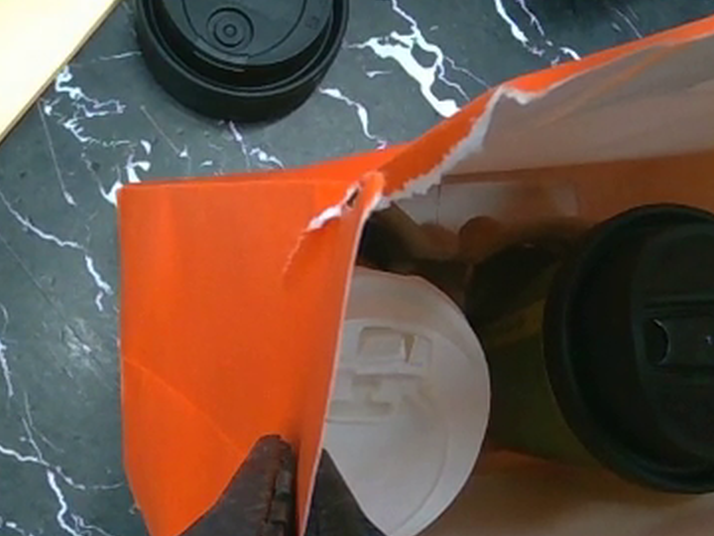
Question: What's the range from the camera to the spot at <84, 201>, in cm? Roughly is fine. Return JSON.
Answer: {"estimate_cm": 36}

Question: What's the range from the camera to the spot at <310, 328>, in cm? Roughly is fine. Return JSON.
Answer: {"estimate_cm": 12}

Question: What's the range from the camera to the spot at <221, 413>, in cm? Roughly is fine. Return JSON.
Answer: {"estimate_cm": 16}

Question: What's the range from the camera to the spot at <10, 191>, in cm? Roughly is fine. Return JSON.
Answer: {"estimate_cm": 35}

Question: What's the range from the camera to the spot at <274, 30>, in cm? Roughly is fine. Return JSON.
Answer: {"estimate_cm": 34}

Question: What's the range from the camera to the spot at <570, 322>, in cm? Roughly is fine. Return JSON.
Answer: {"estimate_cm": 25}

